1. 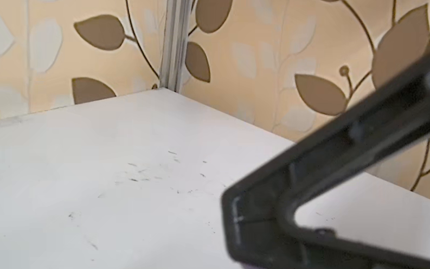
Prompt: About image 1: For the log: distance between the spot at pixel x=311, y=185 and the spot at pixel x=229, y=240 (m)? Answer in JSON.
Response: {"value_m": 0.021}

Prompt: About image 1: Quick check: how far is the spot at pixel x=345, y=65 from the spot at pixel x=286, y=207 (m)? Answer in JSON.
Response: {"value_m": 0.643}

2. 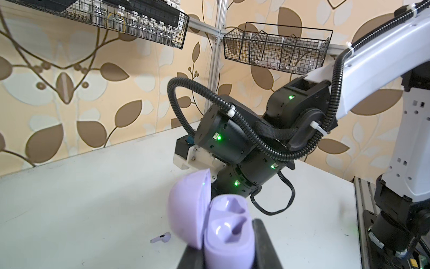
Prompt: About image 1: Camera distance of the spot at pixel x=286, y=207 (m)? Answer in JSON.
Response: {"value_m": 0.074}

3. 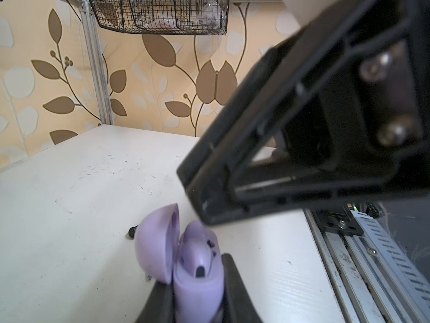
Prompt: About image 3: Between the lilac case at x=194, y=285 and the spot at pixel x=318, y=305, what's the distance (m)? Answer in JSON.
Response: {"value_m": 0.244}

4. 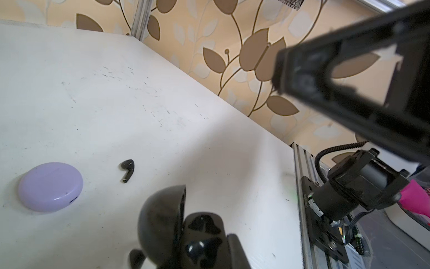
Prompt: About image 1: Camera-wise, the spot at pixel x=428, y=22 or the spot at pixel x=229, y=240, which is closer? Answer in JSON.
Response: {"value": "spot at pixel x=229, y=240"}

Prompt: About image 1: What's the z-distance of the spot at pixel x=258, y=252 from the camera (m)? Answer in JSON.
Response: {"value_m": 0.074}

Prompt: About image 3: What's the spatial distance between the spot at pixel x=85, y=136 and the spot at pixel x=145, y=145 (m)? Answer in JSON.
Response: {"value_m": 0.238}

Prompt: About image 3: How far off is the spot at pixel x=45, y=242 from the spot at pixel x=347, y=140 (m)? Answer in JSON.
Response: {"value_m": 0.378}

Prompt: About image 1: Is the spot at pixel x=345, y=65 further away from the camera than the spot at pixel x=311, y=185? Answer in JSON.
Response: {"value": true}

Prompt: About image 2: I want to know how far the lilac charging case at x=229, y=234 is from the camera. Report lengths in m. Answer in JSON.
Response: {"value_m": 0.073}

